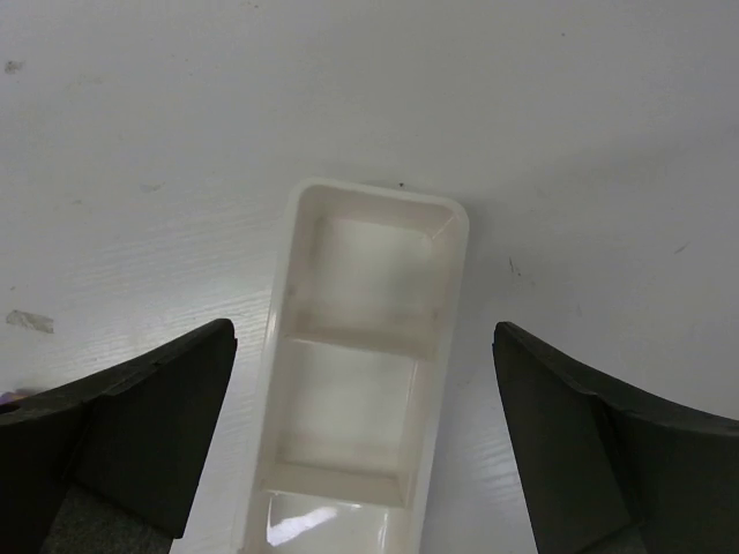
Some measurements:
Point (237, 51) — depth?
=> Looks like 12.0 inches.
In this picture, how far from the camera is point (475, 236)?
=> Roughly 12.2 inches from the viewpoint.
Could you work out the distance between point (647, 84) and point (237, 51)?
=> Best guess: 11.4 inches.
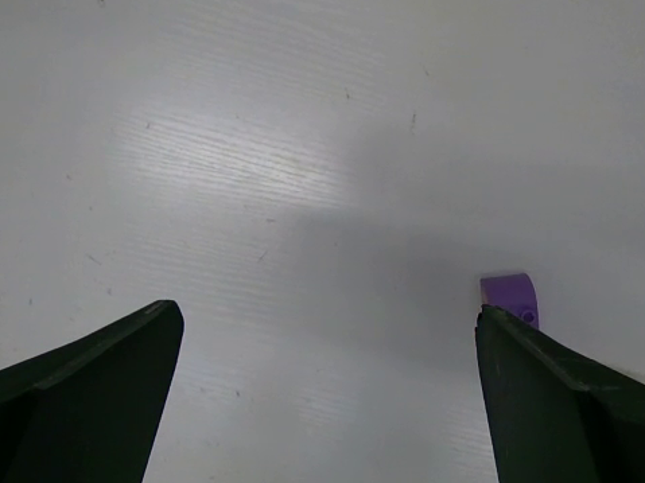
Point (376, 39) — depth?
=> Looks like 13.3 inches.
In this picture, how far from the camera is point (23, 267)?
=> Roughly 14.5 inches from the viewpoint.
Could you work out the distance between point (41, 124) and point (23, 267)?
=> Best guess: 3.9 inches.
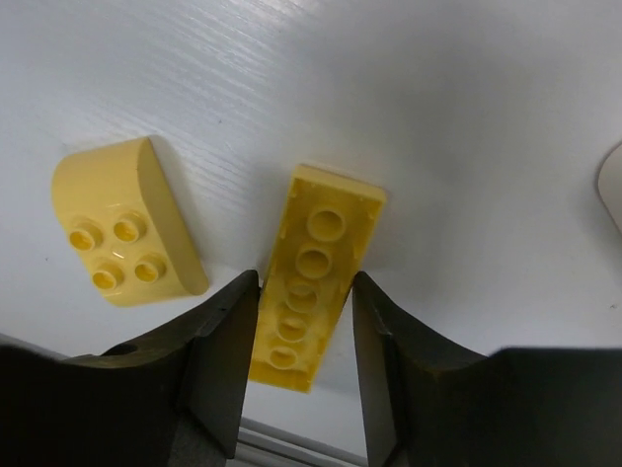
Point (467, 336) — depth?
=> Looks like 6.5 inches.
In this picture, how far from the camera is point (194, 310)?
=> Roughly 4.0 inches from the viewpoint.
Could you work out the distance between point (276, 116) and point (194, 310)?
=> Best guess: 2.6 inches.
